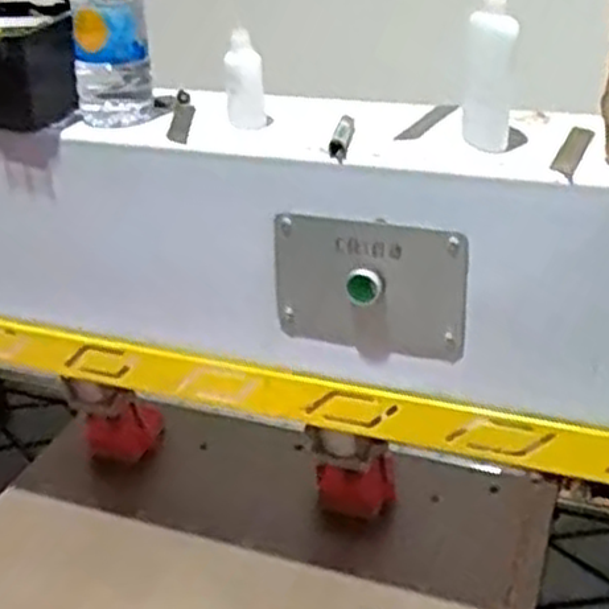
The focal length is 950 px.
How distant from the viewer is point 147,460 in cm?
114.2

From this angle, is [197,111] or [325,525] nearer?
[197,111]

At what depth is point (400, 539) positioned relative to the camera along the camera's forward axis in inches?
40.87

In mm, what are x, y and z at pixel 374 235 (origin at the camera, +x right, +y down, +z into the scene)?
(52, -52, 726)

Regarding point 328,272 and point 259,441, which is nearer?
point 328,272

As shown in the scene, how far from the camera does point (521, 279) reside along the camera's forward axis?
28.14 inches

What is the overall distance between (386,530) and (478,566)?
115mm

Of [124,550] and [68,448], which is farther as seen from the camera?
[68,448]

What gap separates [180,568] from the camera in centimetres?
96.3

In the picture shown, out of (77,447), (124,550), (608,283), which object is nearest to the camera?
(608,283)

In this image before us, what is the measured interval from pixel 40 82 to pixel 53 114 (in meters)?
0.04

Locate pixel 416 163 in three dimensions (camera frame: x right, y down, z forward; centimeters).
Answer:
(8.4, -10.7, 72.3)

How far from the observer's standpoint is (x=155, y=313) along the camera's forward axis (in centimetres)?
94.7

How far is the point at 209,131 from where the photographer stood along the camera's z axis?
783 millimetres

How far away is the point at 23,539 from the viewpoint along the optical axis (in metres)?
1.00

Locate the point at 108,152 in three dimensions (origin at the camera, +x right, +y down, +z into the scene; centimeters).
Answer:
(-16.9, -13.1, 80.4)

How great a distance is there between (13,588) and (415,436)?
1.442 ft

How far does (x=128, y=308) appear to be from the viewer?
951 mm

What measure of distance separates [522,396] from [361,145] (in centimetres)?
22.9

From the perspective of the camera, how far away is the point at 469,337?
2.447 ft

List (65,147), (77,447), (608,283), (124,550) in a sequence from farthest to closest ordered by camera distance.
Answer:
(77,447) → (124,550) → (65,147) → (608,283)

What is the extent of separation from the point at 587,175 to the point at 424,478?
19.96 inches

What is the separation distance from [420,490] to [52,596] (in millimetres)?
409
